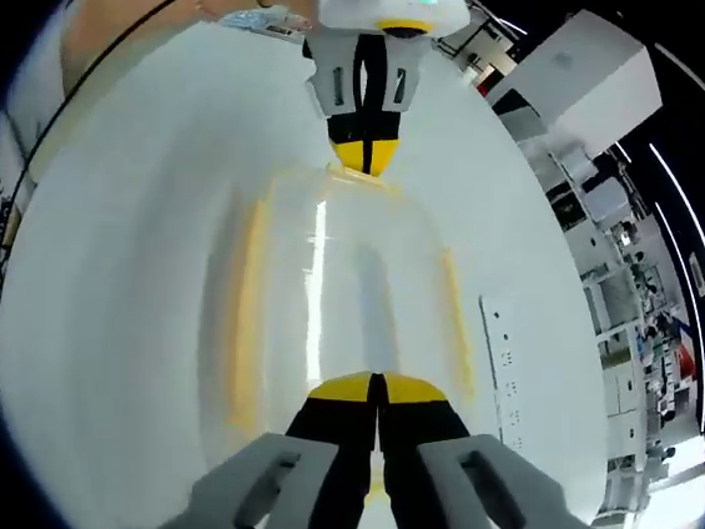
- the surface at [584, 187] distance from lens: 174.4 cm.
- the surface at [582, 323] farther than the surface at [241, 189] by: 25.6 cm.
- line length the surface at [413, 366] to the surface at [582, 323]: 60.2 cm.
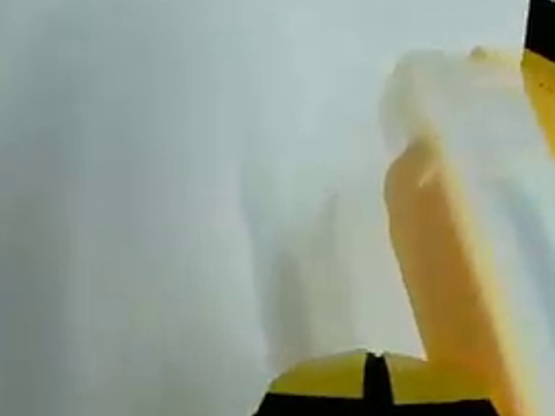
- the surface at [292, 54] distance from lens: 22.4 cm.
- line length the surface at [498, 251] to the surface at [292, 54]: 15.1 cm.
